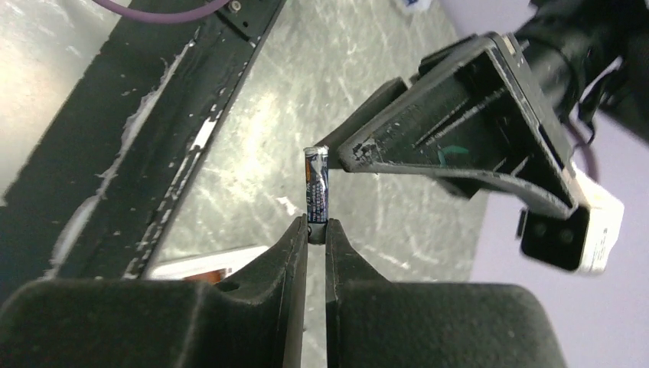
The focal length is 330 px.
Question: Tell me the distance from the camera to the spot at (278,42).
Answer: 40.7 cm

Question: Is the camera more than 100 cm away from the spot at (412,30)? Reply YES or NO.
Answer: NO

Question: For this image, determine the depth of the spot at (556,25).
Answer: 18.9 cm

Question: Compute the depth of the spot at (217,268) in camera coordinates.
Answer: 36.5 cm

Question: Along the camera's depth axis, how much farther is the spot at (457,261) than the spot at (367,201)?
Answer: 22.3 cm

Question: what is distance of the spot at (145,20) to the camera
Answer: 25.8 cm

